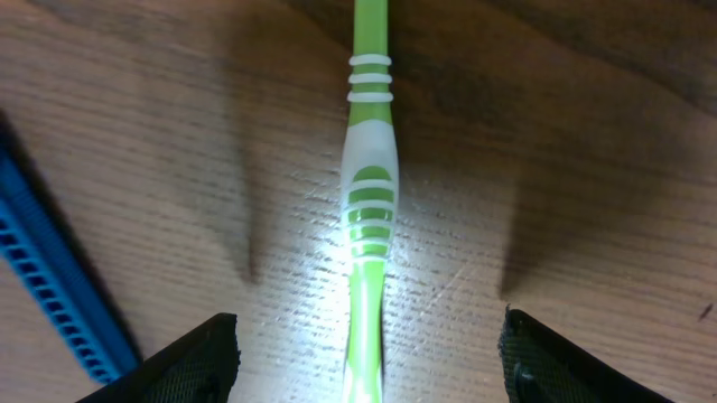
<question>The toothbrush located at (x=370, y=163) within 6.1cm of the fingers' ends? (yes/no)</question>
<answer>yes</answer>
